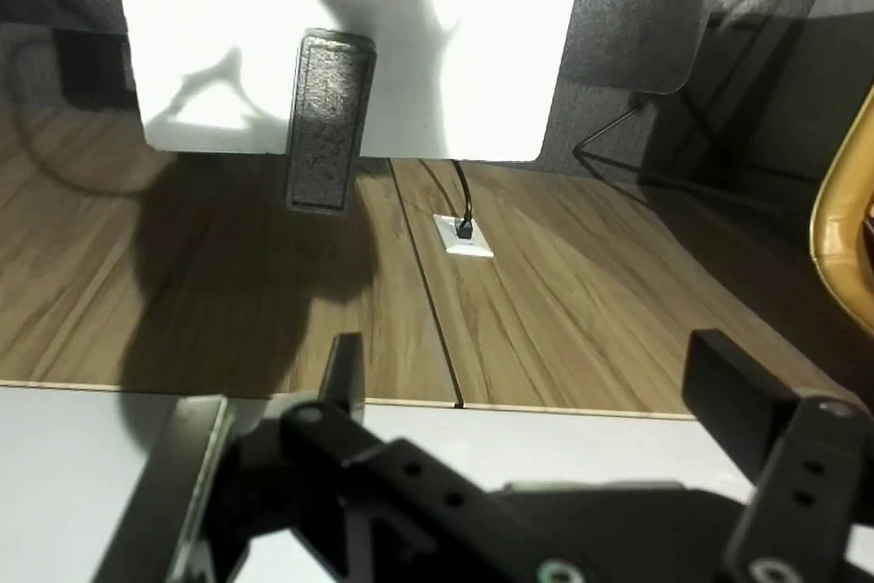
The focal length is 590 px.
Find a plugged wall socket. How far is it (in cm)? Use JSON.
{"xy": [464, 236], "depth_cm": 101.3}
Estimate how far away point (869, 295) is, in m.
0.689
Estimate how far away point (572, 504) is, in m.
0.093
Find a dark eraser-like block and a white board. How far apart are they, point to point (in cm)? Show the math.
Dark eraser-like block: at (332, 121), depth ≈ 42.0 cm
White board: at (499, 105), depth ≈ 44.9 cm
Gap across the image ≈ 12.4 cm
Depth gap = 44.9 − 42.0 = 2.9 cm
Total distance = √(gap across the image² + depth gap²) = √(12.4² + 2.9²) = 12.7 cm
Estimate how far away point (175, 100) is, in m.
0.418
